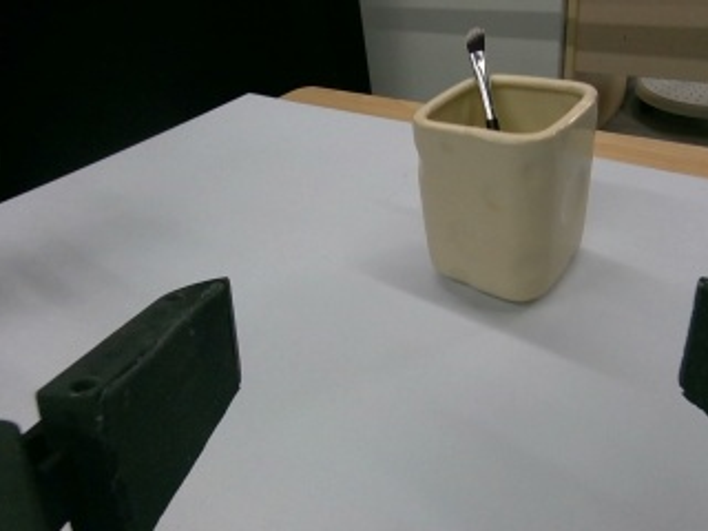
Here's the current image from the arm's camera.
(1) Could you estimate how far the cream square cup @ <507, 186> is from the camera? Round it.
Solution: Approximately 23 cm.
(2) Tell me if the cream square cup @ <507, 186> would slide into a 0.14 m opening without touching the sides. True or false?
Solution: True.
